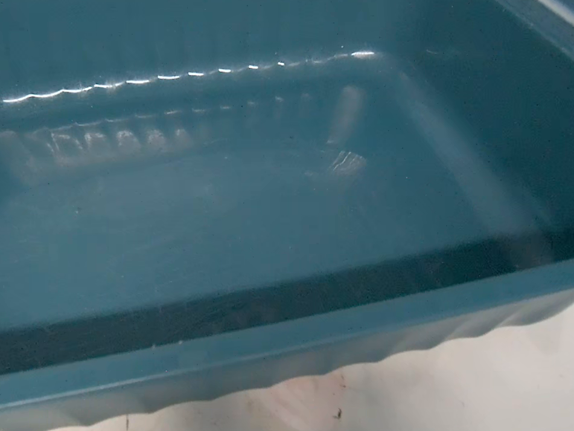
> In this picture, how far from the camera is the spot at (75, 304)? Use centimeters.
Approximately 17.5 cm.
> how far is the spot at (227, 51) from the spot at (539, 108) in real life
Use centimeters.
19.3 cm
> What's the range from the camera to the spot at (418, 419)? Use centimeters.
About 16.5 cm.
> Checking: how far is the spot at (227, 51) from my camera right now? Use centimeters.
Maybe 30.1 cm.
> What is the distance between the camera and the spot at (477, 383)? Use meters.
Maybe 0.178 m.
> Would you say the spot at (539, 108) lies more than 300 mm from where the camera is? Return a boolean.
False
